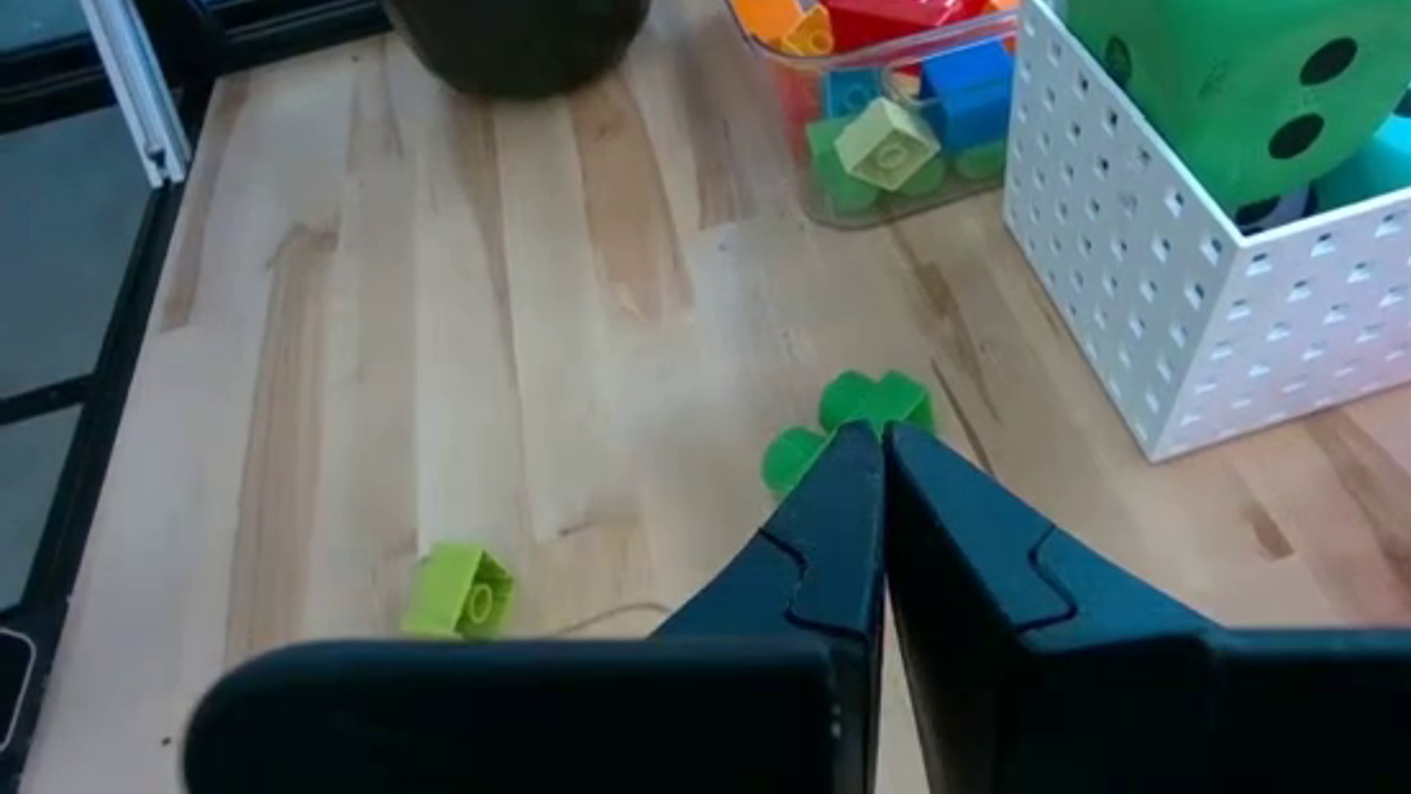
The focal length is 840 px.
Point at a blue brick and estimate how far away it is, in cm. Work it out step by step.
Pixel: (964, 75)
Edge pixels: (958, 48), (982, 145)
Span in pixels = √((982 - 958)² + (145 - 48)²) = 100 px
Physical span ≈ 4.4 cm
Distance from the camera = focal length · physical span / span in pixels = 840 · 4.4 / 100 = 37.0 cm
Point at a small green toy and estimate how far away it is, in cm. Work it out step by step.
Pixel: (464, 580)
Edge pixels: (416, 581), (509, 609)
Span in pixels = √((509 - 416)² + (609 - 581)²) = 97 px
Physical span ≈ 3.6 cm
Distance from the camera = focal length · physical span / span in pixels = 840 · 3.6 / 97 = 31.2 cm
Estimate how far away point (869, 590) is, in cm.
6.4
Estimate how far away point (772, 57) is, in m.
0.368
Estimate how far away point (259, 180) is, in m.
0.489
